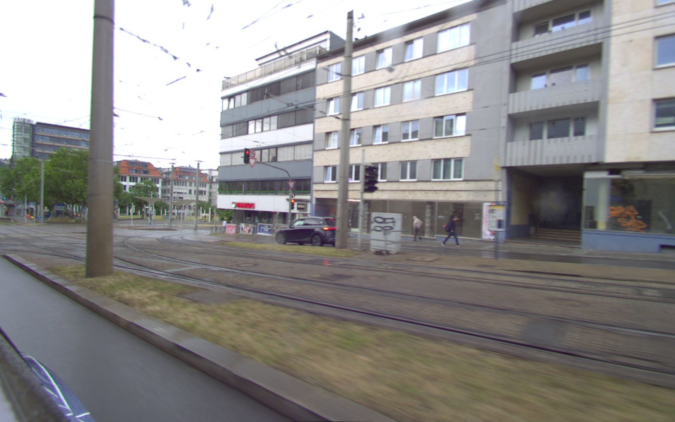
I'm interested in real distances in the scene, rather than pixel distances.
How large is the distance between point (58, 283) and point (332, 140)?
23721mm

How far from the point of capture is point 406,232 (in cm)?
1340

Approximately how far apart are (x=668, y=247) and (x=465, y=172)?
9925 mm

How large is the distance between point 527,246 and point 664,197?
30.1 ft

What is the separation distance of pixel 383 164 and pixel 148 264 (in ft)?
60.9

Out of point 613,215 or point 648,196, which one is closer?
point 613,215

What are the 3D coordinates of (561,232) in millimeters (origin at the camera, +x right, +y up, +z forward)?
(15166, -1443, 23229)

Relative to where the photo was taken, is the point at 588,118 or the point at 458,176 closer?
the point at 588,118

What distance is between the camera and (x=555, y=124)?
1825 cm

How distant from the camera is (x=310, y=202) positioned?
30.6 meters

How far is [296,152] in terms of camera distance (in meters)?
31.9

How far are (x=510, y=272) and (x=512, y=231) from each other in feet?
44.4

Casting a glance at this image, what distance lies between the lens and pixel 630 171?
54.7 feet

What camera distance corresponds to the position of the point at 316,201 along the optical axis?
99.8 ft

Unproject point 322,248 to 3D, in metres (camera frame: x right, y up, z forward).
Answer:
(-0.42, -1.68, 15.73)

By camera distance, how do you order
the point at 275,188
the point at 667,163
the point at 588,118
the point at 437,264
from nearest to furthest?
the point at 437,264, the point at 667,163, the point at 588,118, the point at 275,188

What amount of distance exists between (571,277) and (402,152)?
17340 millimetres

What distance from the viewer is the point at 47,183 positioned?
71.4m

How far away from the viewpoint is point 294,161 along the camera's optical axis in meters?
32.1

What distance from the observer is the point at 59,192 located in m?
69.6

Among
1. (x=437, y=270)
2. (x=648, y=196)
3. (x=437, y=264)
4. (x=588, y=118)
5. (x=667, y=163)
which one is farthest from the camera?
(x=648, y=196)

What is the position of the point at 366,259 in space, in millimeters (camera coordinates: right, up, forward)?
(1189, -1694, 12376)

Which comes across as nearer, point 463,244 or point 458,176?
point 463,244
